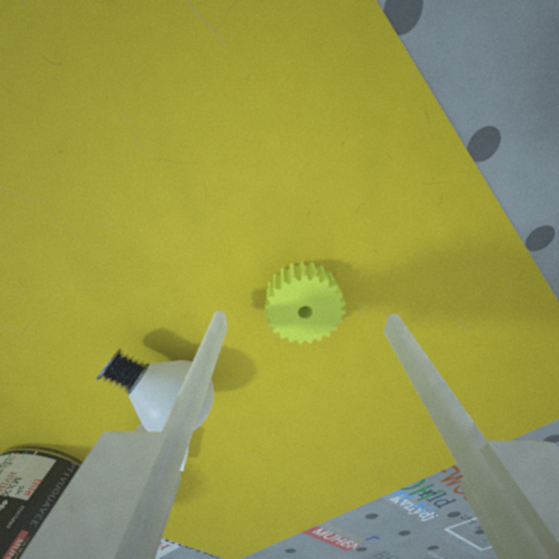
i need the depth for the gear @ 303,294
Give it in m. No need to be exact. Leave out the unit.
0.11
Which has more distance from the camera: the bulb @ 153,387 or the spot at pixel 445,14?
bulb @ 153,387
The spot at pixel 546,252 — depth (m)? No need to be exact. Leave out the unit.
0.12
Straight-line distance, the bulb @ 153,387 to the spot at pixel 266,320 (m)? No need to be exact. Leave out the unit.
0.06
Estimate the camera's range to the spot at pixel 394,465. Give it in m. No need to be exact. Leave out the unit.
0.20
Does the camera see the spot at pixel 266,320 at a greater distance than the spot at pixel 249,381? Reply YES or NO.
NO
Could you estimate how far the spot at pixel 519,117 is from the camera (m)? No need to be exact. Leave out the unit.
0.09
